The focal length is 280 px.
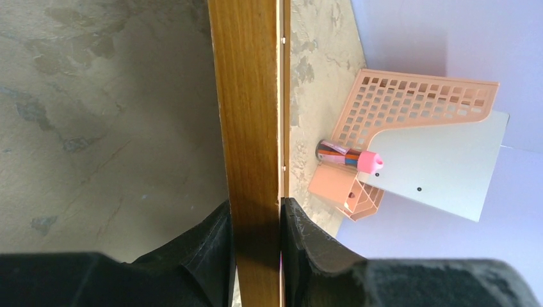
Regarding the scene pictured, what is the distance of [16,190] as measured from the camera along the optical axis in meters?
0.203

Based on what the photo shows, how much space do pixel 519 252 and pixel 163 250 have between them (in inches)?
35.21

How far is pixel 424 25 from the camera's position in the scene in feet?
1.794

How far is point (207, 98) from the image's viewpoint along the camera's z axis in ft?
1.048

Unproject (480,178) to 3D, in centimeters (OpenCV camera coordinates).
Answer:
(39.7, 4.4, 52.7)

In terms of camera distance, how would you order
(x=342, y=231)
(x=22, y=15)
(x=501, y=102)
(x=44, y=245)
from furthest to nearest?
(x=342, y=231) → (x=501, y=102) → (x=44, y=245) → (x=22, y=15)

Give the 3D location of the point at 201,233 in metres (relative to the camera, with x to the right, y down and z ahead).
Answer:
(-0.025, 0.026, 0.092)

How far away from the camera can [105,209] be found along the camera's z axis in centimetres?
26.0

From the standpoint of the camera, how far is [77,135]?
22.4 centimetres

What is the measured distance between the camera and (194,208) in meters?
0.352

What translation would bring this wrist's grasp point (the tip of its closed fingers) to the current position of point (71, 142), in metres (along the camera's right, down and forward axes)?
(-0.159, -0.036, 0.074)

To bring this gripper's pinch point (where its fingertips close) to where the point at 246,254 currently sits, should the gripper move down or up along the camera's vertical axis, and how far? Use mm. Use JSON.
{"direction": "down", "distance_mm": 19}

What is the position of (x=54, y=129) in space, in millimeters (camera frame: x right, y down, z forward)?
(-172, -21, 211)

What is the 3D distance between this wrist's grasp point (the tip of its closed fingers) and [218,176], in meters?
0.233

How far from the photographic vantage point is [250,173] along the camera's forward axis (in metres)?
0.105

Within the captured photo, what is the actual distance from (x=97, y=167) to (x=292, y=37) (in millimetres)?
318

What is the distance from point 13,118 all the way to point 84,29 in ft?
0.271

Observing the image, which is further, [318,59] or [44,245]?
[318,59]

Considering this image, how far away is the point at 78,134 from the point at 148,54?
94 mm

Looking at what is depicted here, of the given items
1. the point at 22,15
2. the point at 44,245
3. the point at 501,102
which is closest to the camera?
the point at 22,15

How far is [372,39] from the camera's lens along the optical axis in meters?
0.643

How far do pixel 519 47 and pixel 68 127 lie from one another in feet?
2.277

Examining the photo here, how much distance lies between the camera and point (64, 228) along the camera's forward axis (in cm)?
23.5

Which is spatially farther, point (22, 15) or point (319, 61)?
point (319, 61)

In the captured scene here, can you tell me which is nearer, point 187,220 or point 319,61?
point 187,220

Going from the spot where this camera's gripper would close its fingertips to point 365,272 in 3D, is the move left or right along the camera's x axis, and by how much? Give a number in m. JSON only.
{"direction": "right", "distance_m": 0.018}
